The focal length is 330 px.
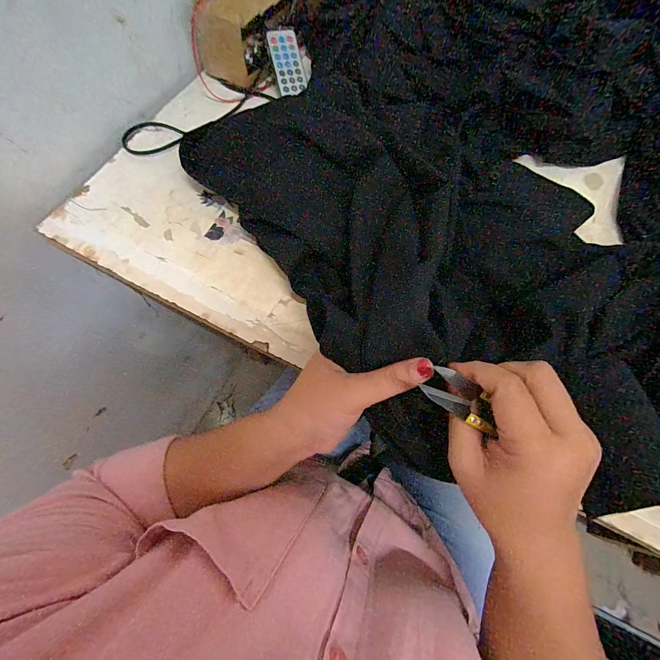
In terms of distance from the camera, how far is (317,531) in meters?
0.238

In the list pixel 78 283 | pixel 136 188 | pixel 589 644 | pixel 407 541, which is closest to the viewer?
pixel 589 644

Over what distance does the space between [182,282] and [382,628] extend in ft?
1.098

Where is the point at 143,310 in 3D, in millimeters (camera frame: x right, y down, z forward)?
(-320, -34, 561)

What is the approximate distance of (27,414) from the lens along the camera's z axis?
0.460m

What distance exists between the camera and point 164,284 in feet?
1.123

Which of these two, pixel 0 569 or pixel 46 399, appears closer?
pixel 0 569

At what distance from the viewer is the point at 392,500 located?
0.389 meters

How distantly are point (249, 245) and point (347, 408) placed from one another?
22.5cm

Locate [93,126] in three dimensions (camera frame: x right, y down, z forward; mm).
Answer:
(-267, -230, 368)

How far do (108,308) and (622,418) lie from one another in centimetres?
66.3

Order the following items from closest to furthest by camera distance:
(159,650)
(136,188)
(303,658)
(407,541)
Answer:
(159,650)
(303,658)
(407,541)
(136,188)

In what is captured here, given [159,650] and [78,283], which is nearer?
[159,650]

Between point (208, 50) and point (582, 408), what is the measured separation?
1.987ft

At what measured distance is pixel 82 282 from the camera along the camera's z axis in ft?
1.473

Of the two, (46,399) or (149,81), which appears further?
(46,399)

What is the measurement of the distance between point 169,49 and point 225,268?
0.306 meters

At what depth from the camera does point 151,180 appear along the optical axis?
15.04 inches

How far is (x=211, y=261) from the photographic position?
35.3 cm

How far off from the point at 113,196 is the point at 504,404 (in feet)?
1.434

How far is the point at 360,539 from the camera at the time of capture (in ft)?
0.916

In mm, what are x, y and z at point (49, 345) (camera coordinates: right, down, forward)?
(-384, 22, 447)

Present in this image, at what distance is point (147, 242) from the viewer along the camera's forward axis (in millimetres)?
358
